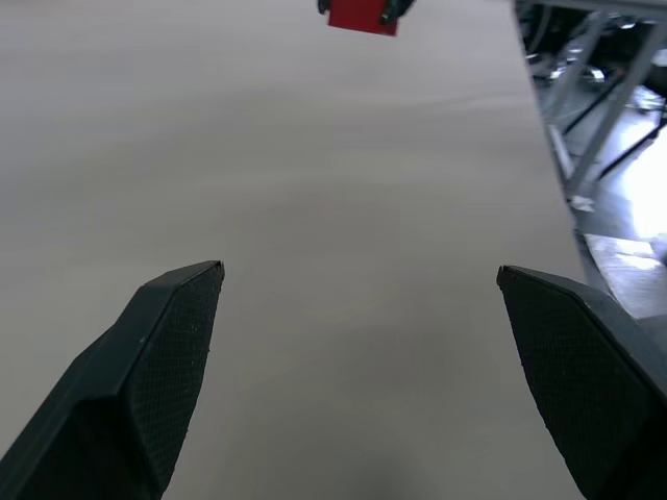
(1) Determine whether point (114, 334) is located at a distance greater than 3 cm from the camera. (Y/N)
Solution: Y
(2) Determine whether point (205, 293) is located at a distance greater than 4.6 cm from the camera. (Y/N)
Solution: Y
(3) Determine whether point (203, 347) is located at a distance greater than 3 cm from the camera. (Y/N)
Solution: Y
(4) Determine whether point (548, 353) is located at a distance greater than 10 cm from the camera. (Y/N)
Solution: N
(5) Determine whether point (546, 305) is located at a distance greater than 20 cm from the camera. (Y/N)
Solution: N
